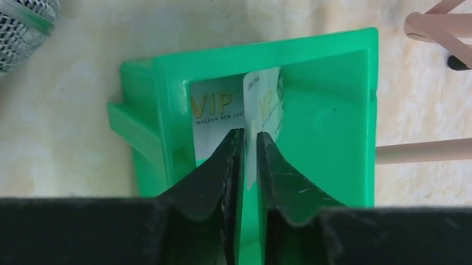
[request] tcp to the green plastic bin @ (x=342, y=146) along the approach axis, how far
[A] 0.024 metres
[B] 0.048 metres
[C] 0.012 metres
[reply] A
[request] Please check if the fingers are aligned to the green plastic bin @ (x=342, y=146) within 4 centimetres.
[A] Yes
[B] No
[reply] B
